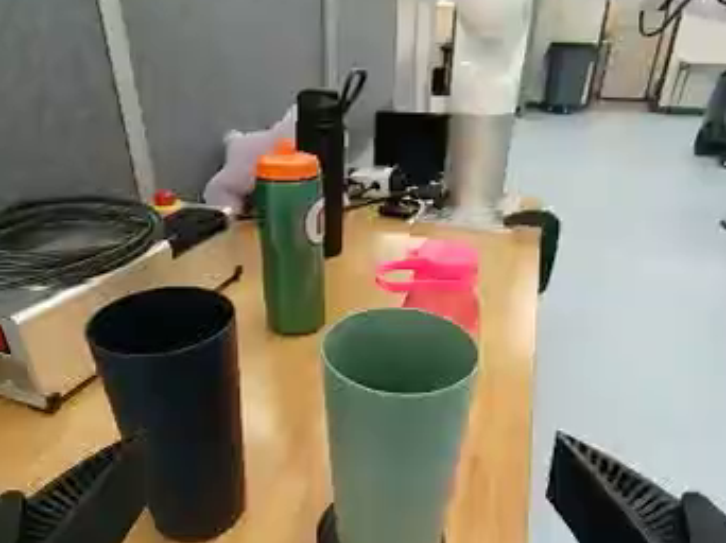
Prompt: After a horizontal flip of the image, would the pink cup @ (444,266) sit on the right side of the pale plush toy @ (228,181)?
Response: no

Prompt: From the camera's perspective, is 'to the left of the green cup @ (402,365)' a wrong description of where the orange lid @ (283,164) is?
Response: no

Prompt: Treating the picture as a map oriented with south at the top, which is further south: the black tumbler @ (189,482) or the green cup @ (402,365)?
Response: the green cup

Prompt: From the middle of the image, which direction, right or left, should a sideways sweep go so that it reaches the border having never met the black tumbler @ (189,482)?
Response: right

